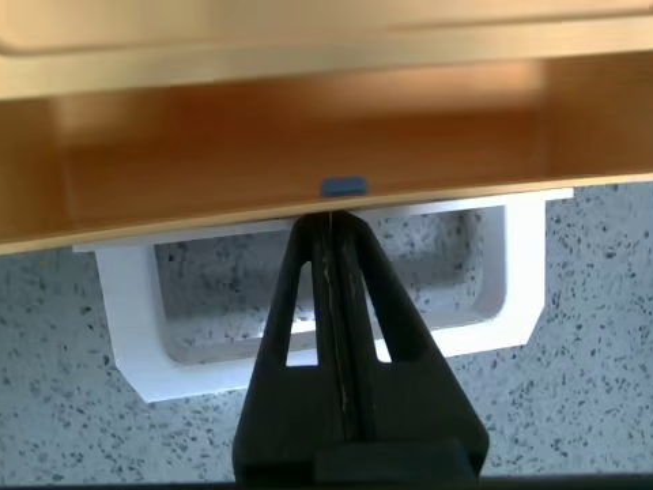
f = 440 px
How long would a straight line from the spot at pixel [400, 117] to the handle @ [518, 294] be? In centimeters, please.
Around 7 centimeters.
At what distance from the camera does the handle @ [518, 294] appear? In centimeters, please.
Around 16 centimeters.
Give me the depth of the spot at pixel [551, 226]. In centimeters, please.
Around 20 centimeters.
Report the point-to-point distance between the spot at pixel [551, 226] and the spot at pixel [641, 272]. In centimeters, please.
Around 5 centimeters.
